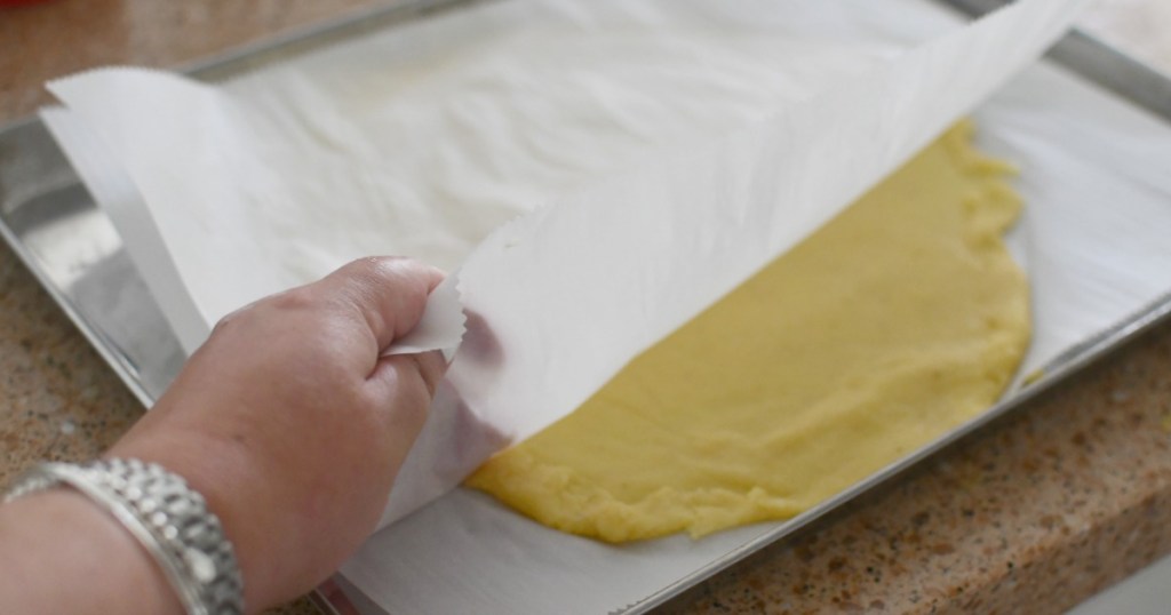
**Question:** Please tell me whether the spot at (1051, 185) or the yellow dough located at (799, 367) is farther from the camera.
**Answer:** The spot at (1051, 185).

**Question:** Could you estimate how far the spot at (1163, 503) is from the camera? Report lengths in centimetres.
**Answer:** About 71.1 centimetres.

**Question:** Please report the distance between the lens and the spot at (154, 42). Report lengths in centimetres.
**Answer:** About 99.1 centimetres.

**Question:** At what distance from the camera does the spot at (336, 314) appear? Report lengths in centimetres.
**Answer:** About 63.0 centimetres.

**Question:** Roughly how far is the spot at (336, 314) from the yellow dough located at (799, 367) in the actual scene? Report lengths in centimetres.
**Answer:** About 22.1 centimetres.

**Question:** How far off is the spot at (1051, 185) from the spot at (1163, 503)? Report lengths in centimetres.
**Answer:** About 21.5 centimetres.

